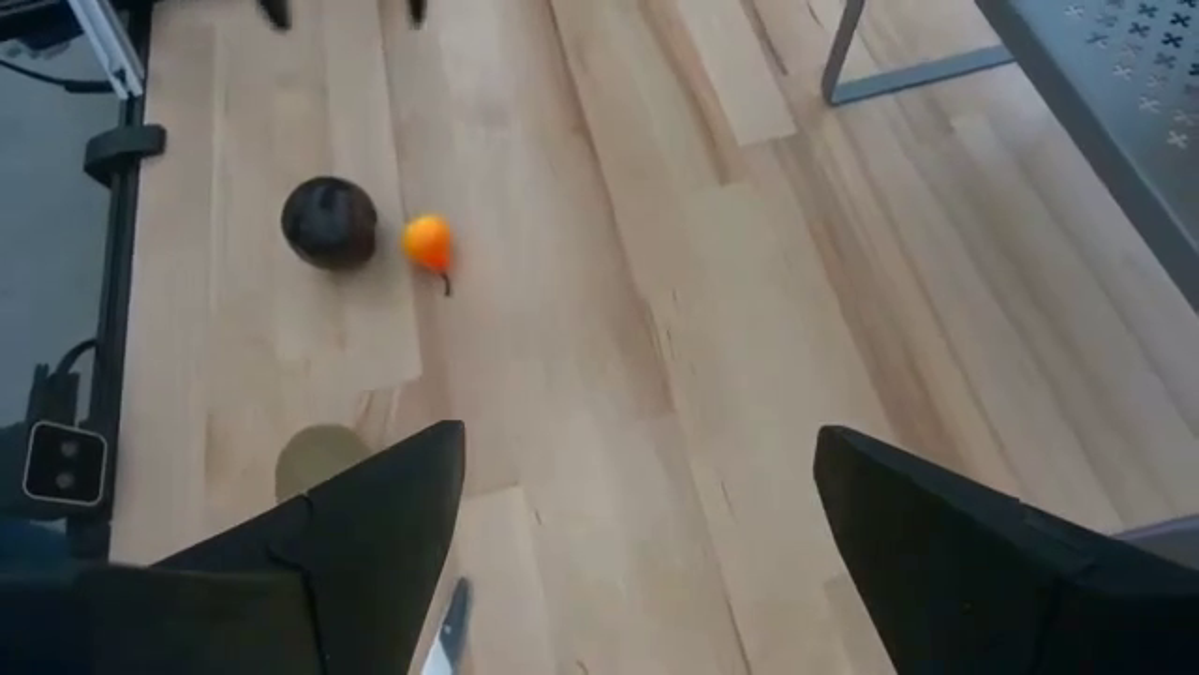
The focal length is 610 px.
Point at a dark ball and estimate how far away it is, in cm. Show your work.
Location: (330, 218)
Opposite edges: (328, 177), (328, 269)
Apparent size = 269 − 177 = 92 px
Actual size ≈ 5.6 cm
Distance = focal length × actual size ÷ apparent size = 610 × 5.6 ÷ 92 = 37.1 cm
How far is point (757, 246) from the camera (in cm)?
37.8
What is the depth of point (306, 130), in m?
0.454
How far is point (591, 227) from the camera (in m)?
0.396
